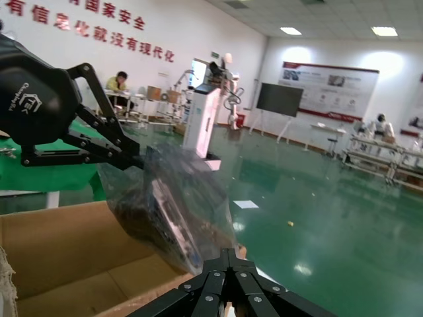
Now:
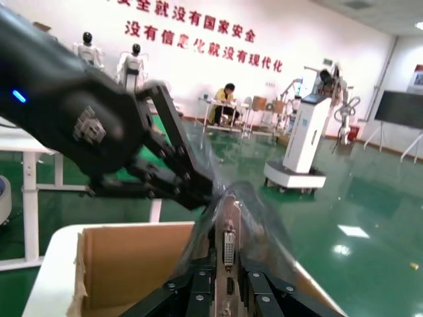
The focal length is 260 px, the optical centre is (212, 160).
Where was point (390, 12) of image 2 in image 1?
[261, 15]
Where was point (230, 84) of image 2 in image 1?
[122, 73]
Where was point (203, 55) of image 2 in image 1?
[87, 40]
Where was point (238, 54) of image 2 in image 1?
[127, 41]
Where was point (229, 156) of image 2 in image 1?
hidden
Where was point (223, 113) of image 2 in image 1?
[116, 103]
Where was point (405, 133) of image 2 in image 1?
[279, 119]
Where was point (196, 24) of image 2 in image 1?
[76, 4]
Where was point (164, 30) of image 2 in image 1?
[35, 6]
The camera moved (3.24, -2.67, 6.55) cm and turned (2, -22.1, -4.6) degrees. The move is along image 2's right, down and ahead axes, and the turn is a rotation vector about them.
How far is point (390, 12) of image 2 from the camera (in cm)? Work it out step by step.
Match in image 1: (261, 15)
Lens distortion: small
Without the rotation = (261, 15) rotated by (-2, 22.1, 4.6) degrees = (391, 12)
Disparity in x = 391 − 390 = 1 px, too small to triangulate
Depth ≈ 592.1 cm
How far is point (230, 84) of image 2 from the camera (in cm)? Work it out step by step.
Match in image 1: (122, 73)
Lens distortion: small
Without the rotation = (122, 73) rotated by (-2, 22.1, 4.6) degrees = (232, 84)
Disparity in x = 232 − 230 = 2 px, too small to triangulate
Depth ≈ 594.3 cm
